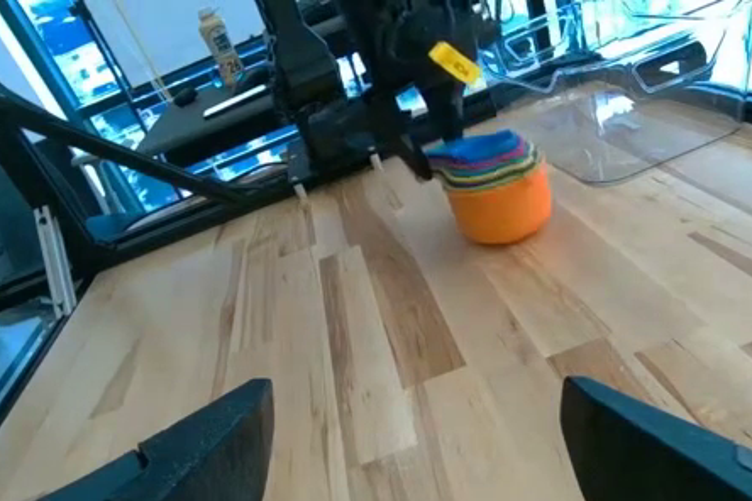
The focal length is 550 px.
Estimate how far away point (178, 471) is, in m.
0.07
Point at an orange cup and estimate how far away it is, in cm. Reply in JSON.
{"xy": [502, 214], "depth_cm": 43.5}
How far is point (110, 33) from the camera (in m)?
3.21
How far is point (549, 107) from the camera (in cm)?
53.6
